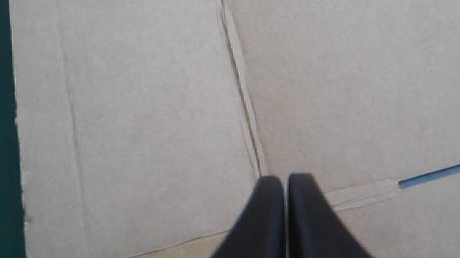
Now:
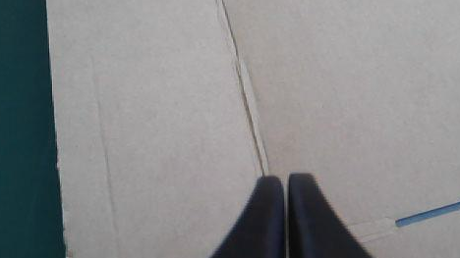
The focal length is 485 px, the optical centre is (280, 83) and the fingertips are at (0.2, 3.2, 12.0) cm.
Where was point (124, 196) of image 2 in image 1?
[92, 156]
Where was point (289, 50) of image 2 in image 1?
out of view
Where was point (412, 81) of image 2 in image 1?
[418, 30]
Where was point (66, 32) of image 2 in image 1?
out of view
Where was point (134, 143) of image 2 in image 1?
[104, 98]
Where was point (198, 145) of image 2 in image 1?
[178, 101]
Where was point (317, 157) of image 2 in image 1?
[311, 114]
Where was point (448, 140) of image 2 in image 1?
[458, 93]
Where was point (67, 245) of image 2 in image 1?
[25, 209]
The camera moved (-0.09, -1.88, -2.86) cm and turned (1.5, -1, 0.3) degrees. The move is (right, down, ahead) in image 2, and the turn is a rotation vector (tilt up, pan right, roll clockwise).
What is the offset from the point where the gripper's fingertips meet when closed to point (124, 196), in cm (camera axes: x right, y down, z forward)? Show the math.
Same point in image 1: (92, 156)
Lens distortion: small
With the camera's turn undone = (92, 156) rotated by (-1.5, 1, -0.3) degrees = (101, 169)
Disparity in y = 169 - 196 = -27 px
Pixels from centre = 169 - 83 = 86 px
Depth = (focal length * move down - pixels from centre * move ahead) / disparity = (485 * (-1.88) - 86 * (-2.86)) / (-27) = (-911.8 - (-245.96)) / (-27) = -665.84 / (-27) = 24.7 cm
Right of the camera = (x - centre x) * depth / focal length = (124 - 280) * 24.7 / 485 = -7.9 cm
Down from the camera = (y - centre y) * depth / focal length = (196 - 83) * 24.7 / 485 = 5.8 cm
Offset = (right, down, depth) - fingertips = (-7.9, 5.8, 24.7) - (0.2, 3.2, 12.0) = (-8.1, 2.6, 12.7) cm
If I closed now, would that point be between the fingertips? no
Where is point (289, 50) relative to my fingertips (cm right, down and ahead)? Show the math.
Same point in image 1: out of view, so can't triangulate
Depth ~ 27.3 cm
Right of the camera = (x - centre x) * depth / focal length = (289 - 280) * 27.3 / 485 = 0.5 cm
Down from the camera = (y - centre y) * depth / focal length = (50 - 83) * 27.3 / 485 = -1.9 cm
Offset = (right, down, depth) - fingertips = (0.5, -1.9, 27.3) - (0.2, 3.2, 12.0) = (0.3, -5.1, 15.3) cm
If I closed now, would that point be between the fingertips? no
